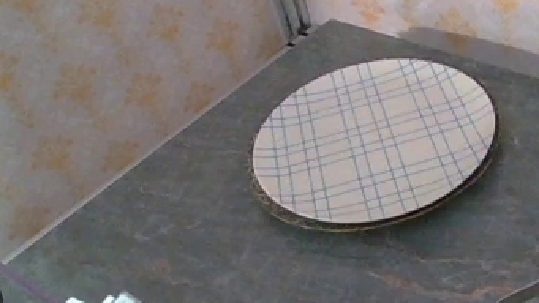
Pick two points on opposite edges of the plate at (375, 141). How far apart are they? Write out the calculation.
Physical size ≈ 25.1 cm
Opposite edges: (254, 170), (494, 116)
Apparent size = √((494 − 254)² + (170 − 116)²) = 246 px
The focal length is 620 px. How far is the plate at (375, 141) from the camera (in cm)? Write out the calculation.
Distance = focal length × physical size ÷ apparent size = 620 × 25.1 ÷ 246 = 63.3 cm
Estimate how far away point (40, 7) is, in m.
0.686
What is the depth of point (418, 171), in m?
0.597
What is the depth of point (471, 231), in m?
0.565
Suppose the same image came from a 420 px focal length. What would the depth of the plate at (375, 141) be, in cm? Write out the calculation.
Distance = focal length × physical size ÷ apparent size = 420 × 25.1 ÷ 246 = 42.9 cm
